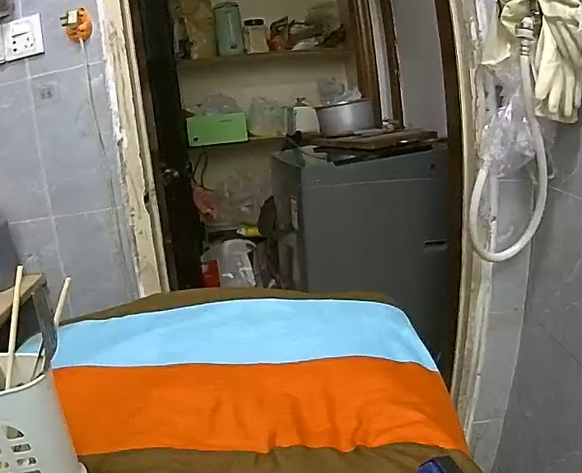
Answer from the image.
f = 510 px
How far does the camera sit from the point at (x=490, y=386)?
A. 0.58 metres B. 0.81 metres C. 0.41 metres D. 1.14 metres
D
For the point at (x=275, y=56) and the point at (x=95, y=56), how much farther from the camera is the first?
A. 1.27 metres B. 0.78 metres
A
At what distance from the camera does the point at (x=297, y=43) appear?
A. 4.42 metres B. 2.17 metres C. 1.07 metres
B
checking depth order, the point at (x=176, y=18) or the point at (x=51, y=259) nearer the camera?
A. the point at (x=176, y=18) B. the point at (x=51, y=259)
B
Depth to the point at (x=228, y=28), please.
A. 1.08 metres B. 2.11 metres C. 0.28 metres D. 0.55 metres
B
